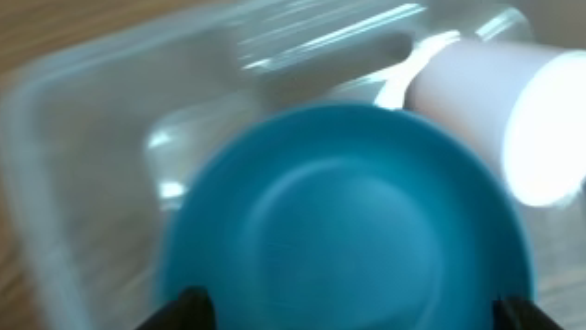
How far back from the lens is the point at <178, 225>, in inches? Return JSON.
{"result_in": 11.3}
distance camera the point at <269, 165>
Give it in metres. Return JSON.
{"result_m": 0.317}
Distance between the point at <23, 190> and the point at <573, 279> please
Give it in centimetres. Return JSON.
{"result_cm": 30.4}
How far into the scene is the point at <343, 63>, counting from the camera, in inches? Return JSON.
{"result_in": 14.6}
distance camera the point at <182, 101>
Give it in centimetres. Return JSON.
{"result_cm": 37.1}
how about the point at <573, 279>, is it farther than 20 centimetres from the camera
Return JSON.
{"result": true}
